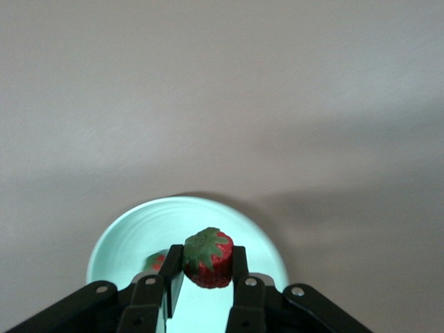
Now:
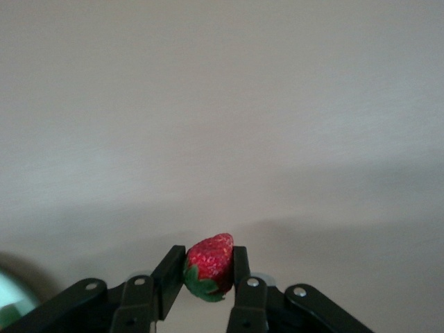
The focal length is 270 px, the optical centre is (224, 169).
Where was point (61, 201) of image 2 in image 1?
[267, 145]
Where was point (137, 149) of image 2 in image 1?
[346, 91]
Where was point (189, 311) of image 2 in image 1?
[391, 241]
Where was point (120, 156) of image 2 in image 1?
[328, 98]
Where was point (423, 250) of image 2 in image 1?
out of view
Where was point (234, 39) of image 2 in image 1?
out of view
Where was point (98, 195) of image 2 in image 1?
[305, 138]
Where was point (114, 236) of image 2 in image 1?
[320, 176]
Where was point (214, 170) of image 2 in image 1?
[425, 110]
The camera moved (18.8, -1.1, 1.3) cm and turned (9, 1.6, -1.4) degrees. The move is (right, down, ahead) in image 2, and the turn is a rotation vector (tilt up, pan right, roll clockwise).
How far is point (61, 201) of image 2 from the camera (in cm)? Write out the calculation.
Same point in image 1: (267, 145)
Lens distortion: small
Without the rotation = (267, 145) rotated by (-9, -1.6, 1.4) degrees = (259, 188)
Disparity in x = 259 − 61 = 198 px
Pixels from centre = 259 − 224 = 35 px
Depth = (focal length × move right − pixels from centre × move ahead) / disparity = (270 × 18.8 − 35 × 1.3) / 198 = (5076 − 45.5) / 198 = 5030.5 / 198 = 25.4 cm
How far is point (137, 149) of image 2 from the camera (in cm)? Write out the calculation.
Same point in image 1: (346, 91)
Lens distortion: small
Without the rotation = (346, 91) rotated by (-9, -1.6, 1.4) degrees = (335, 139)
Disparity in x = 335 − 137 = 198 px
Pixels from centre = 335 − 224 = 111 px
Depth = (focal length × move right − pixels from centre × move ahead) / disparity = (270 × 18.8 − 111 × 1.3) / 198 = (5076 − 144.3) / 198 = 4931.7 / 198 = 24.9 cm
